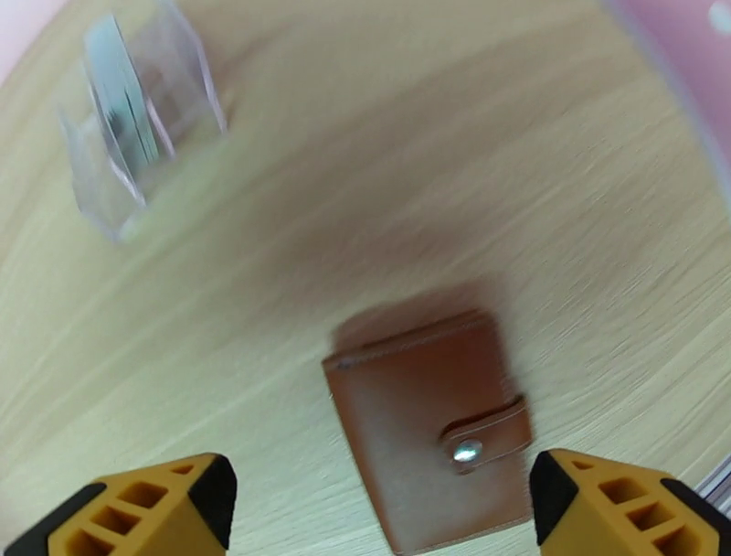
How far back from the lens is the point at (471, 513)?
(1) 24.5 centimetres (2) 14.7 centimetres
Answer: (2)
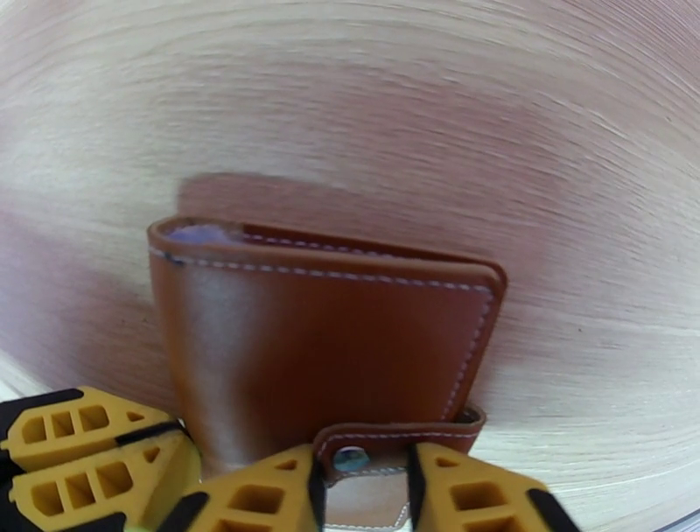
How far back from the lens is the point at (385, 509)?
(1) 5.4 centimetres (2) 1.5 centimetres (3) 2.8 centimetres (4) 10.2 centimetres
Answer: (4)
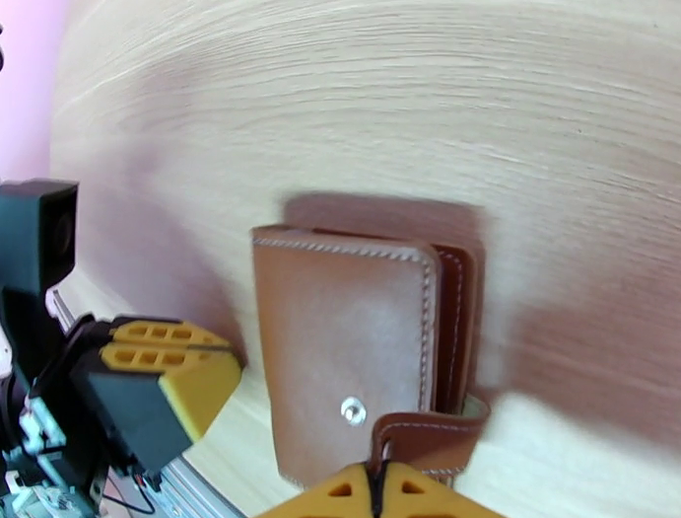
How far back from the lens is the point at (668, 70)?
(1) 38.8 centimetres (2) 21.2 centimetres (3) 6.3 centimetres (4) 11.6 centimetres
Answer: (3)
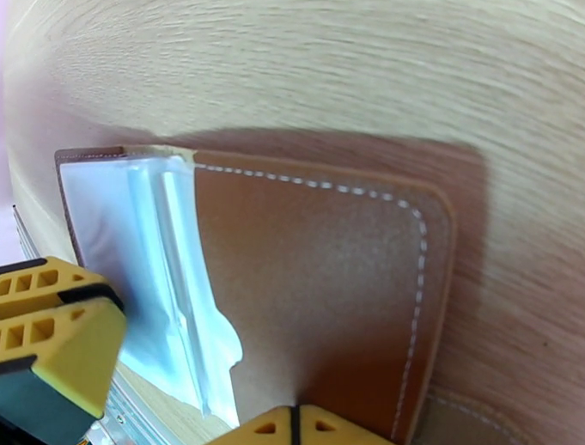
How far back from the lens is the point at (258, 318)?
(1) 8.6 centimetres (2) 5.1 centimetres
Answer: (1)
